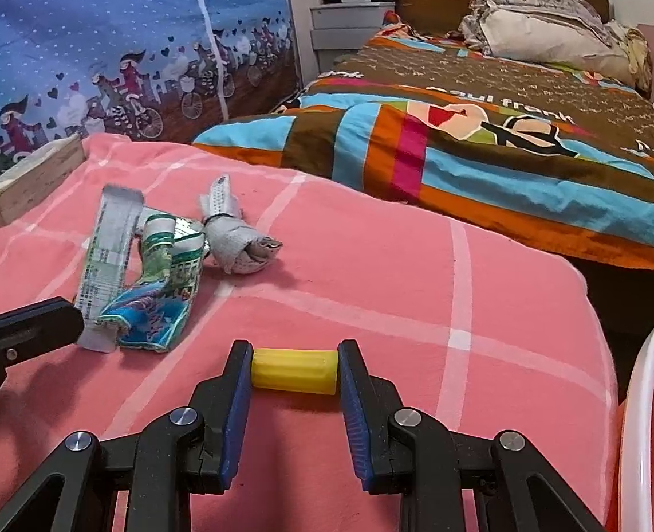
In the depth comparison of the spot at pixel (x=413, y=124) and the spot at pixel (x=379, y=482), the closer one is the spot at pixel (x=379, y=482).
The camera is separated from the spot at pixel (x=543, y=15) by 1127mm.
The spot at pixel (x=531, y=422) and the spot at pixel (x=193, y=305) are 149mm apart.
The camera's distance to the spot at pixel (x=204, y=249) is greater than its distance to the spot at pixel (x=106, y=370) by 31mm.
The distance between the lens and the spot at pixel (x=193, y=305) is 148mm.
